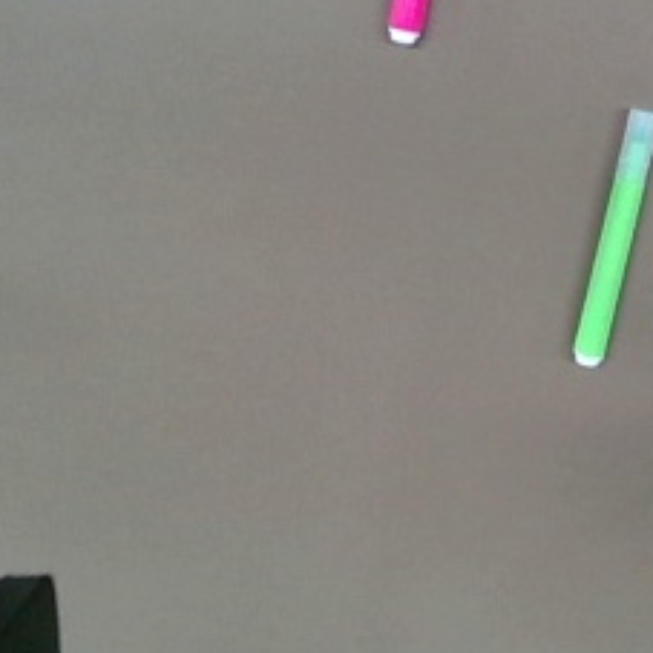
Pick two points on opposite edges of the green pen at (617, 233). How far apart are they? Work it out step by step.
Actual span ≈ 13.3 cm
Opposite edges: (586, 366), (647, 109)
Apparent span = √((647 − 586)² + (366 − 109)²) = 264 px
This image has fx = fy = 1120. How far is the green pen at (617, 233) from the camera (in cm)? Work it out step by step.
Distance = focal length × actual span / apparent span = 1120 × 13.3 / 264 = 56.4 cm
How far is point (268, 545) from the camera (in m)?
0.601
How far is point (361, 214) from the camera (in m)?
0.565
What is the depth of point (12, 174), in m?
0.567
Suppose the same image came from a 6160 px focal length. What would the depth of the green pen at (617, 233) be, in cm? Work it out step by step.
Distance = focal length × actual span / apparent span = 6160 × 13.3 / 264 = 310.3 cm
